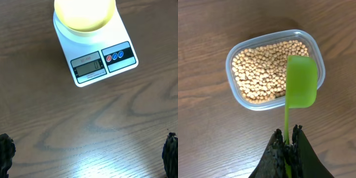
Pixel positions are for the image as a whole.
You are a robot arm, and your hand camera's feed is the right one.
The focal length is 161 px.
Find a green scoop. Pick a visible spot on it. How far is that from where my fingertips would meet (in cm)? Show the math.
Where the fingertips would meet: at (283, 147), depth ≈ 9.5 cm
Green scoop: at (300, 86), depth ≈ 11.0 cm
Forward = object depth − fingertip depth = 11.0 − 9.5 = 1.5 cm
Right of the fingertips ≈ 1.2 cm
Down from the fingertips ≈ -3.6 cm
Straight-line distance = √(forward² + right² + down²) = √(1.5² + 1.2² + (-3.6)²) = 4.1 cm
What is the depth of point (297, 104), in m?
0.110
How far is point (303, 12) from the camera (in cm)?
36.1
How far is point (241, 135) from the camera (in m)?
0.315
